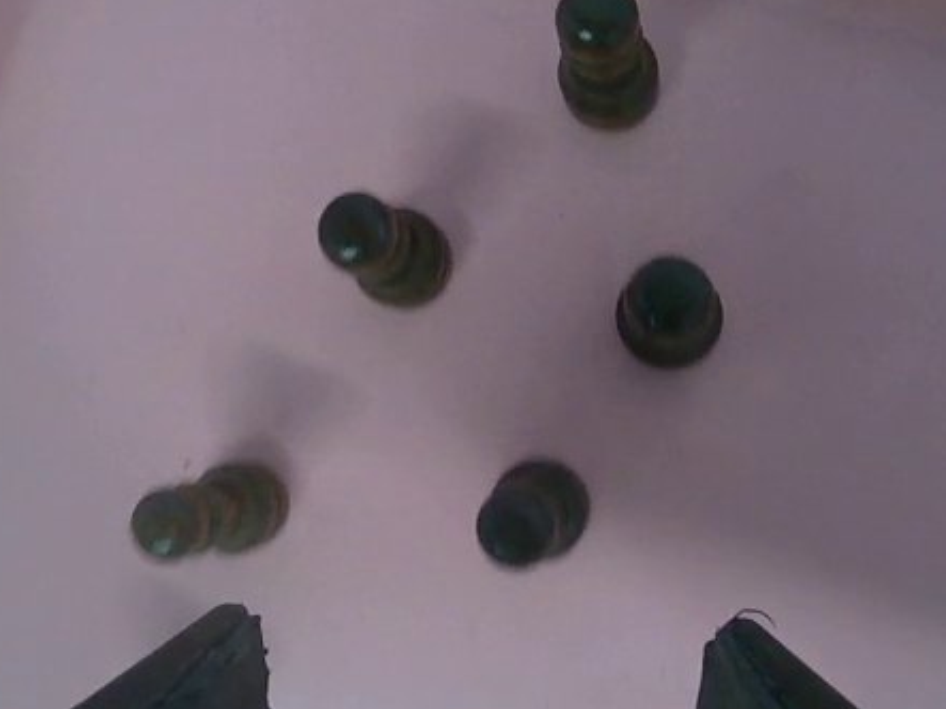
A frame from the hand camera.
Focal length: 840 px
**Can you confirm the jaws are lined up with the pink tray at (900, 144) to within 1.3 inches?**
No

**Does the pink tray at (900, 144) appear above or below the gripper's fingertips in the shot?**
In the shot, the pink tray at (900, 144) is above the gripper's fingertips.

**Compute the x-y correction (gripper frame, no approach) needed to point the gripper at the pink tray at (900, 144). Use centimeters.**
The gripper should go 6.0 centimeters right and 4.8 centimeters up.

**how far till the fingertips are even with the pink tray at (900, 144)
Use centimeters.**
It's 5.6 centimeters.

